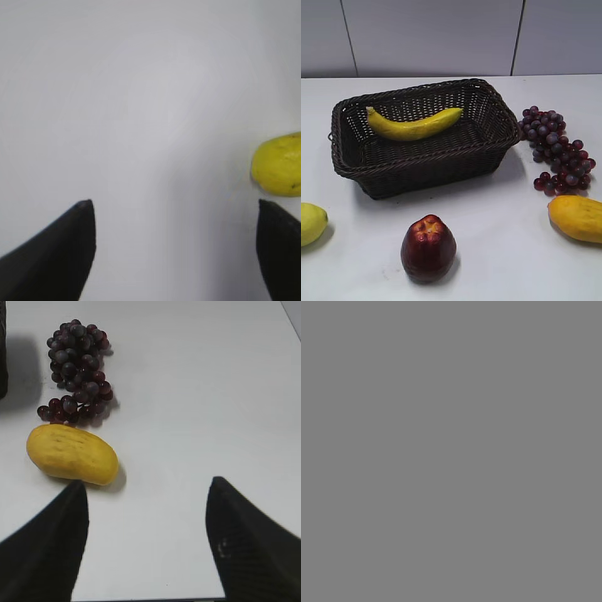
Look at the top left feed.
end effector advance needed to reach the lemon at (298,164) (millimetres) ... 152
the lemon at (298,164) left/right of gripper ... right
